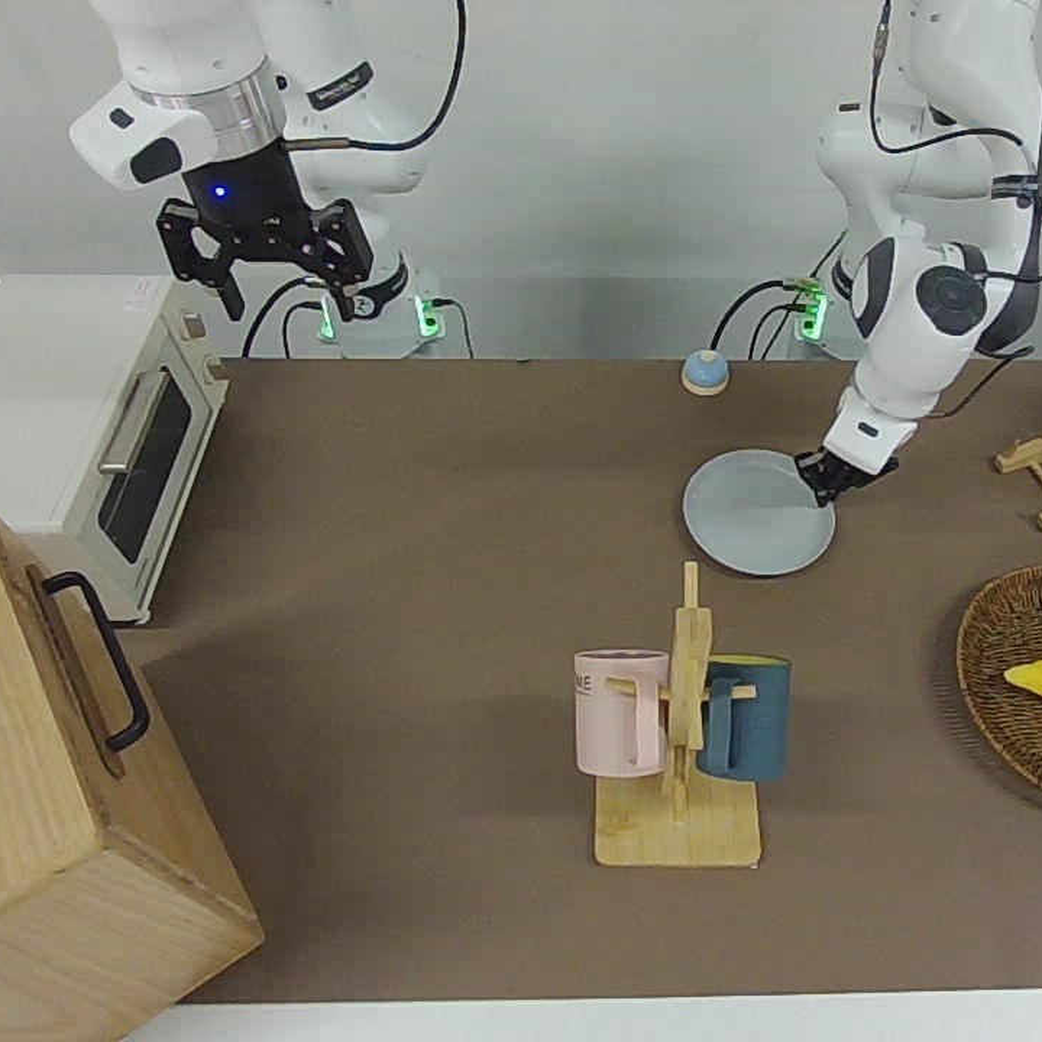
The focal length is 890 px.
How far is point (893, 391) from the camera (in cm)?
87.1
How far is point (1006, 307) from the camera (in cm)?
87.9
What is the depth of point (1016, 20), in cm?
80.5
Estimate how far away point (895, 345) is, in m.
0.837
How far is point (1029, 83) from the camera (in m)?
0.832
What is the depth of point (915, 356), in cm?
82.5
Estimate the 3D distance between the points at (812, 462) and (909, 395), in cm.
17.0
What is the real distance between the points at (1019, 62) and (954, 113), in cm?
7.0
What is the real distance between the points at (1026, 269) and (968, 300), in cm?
12.6
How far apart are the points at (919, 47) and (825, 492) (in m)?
0.481
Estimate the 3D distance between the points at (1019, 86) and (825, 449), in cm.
39.9
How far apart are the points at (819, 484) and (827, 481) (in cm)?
2.2
